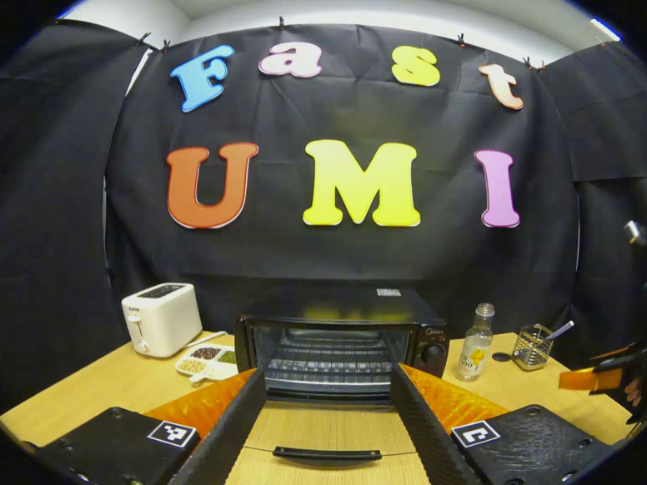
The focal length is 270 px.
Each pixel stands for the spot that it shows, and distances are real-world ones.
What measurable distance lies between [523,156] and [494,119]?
18.1cm

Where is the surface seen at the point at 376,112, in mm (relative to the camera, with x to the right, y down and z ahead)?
(159, -458, 724)

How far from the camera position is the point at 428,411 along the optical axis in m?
0.081

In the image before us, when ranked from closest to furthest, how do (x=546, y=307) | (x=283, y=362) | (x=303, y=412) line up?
(x=303, y=412) → (x=283, y=362) → (x=546, y=307)

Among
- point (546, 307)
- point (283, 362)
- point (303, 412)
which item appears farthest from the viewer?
point (546, 307)

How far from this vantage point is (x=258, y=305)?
0.425 meters

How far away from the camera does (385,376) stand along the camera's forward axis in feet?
1.336

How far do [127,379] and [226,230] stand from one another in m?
0.521

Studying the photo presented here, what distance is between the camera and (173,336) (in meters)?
0.504

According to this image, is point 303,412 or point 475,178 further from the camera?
point 475,178

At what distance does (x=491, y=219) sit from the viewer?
27.17 inches

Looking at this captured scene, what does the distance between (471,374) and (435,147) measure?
71.2cm

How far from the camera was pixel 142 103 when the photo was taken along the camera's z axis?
26.69 inches

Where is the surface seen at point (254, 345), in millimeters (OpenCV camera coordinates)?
(-108, 179, 374)

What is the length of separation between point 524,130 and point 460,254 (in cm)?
59.6

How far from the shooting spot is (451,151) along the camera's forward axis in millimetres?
725

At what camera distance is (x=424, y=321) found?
341 millimetres

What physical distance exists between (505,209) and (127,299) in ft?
3.454

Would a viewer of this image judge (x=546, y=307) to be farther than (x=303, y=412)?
Yes

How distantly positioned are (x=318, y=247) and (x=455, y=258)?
1.303 ft

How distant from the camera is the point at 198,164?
72.0cm

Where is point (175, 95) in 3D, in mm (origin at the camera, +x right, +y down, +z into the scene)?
(-524, -600, 698)

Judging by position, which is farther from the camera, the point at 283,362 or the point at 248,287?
the point at 248,287
